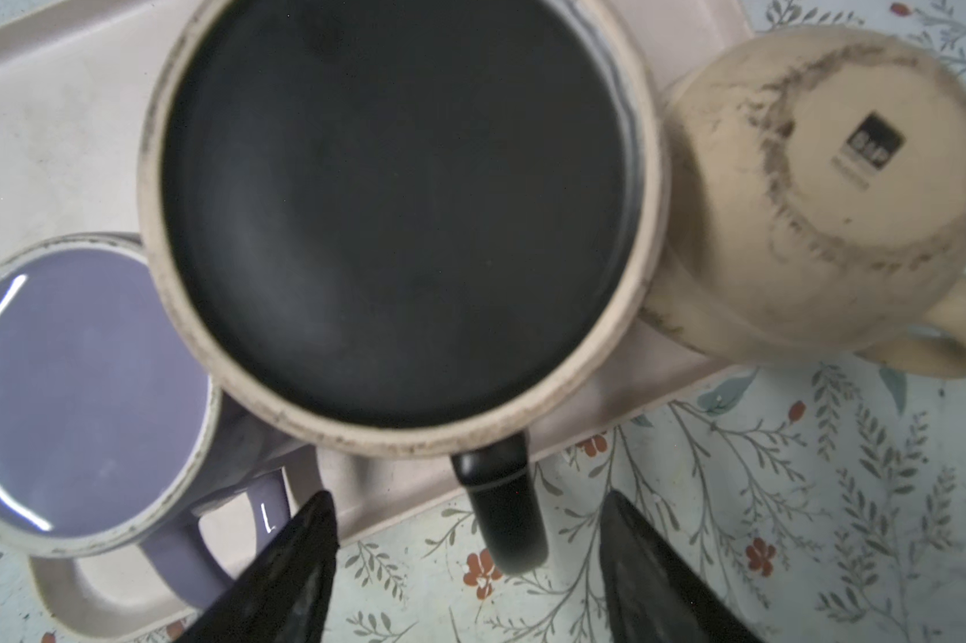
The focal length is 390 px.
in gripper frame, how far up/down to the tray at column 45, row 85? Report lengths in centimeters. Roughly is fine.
9 up

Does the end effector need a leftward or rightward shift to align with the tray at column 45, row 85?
left

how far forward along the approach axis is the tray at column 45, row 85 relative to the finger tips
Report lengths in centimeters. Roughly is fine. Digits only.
15

